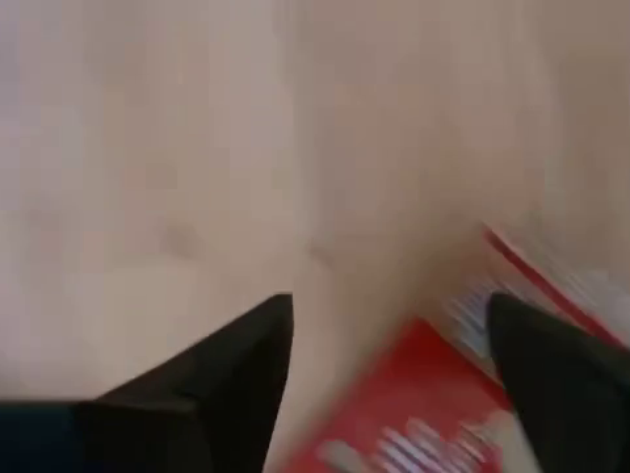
Camera-to-spot at pixel column 326, row 347 range? Report lengths in cm. The camera is 14.2 centimetres from the spot at pixel column 326, row 347.
Camera-to-spot at pixel column 104, row 201 range? Report lengths in cm. The camera is 16.3 centimetres from the spot at pixel column 104, row 201.
Camera-to-spot at pixel column 529, row 327 range? Report lengths in cm. The camera is 8.1 centimetres from the spot at pixel column 529, row 327.
